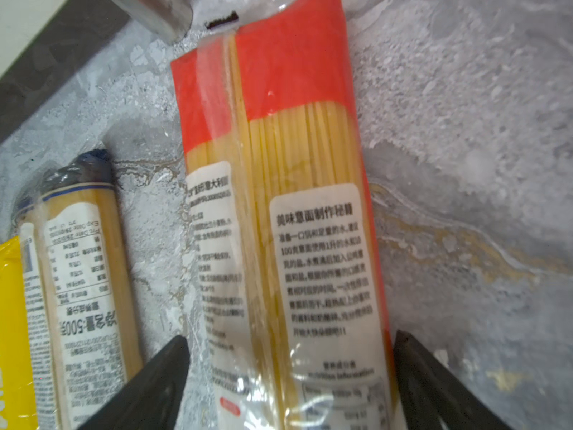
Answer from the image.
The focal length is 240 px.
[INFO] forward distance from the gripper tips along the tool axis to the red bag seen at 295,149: 3 cm
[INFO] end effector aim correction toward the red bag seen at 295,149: 0 cm to the right / 7 cm up
